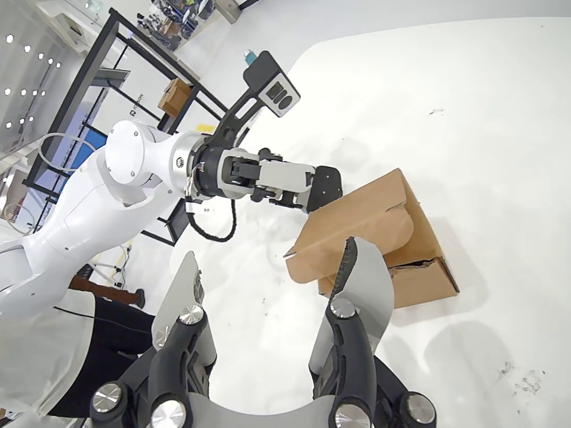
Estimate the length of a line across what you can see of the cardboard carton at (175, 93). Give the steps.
True size: about 16.3 cm
Edge pixels: (166, 112), (183, 81)
Apparent size = sqrt((183 - 166)^2 + (112 - 81)^2) = 35 px
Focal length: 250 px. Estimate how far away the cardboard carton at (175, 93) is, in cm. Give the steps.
Depth = focal length * true size / apparent size = 250 * 16.3 / 35 = 116.4 cm
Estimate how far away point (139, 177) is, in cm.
30.3
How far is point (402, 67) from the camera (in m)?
0.319
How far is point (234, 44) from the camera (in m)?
3.191
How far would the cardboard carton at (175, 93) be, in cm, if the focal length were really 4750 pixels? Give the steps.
Depth = focal length * true size / apparent size = 4750 * 16.3 / 35 = 2212.1 cm
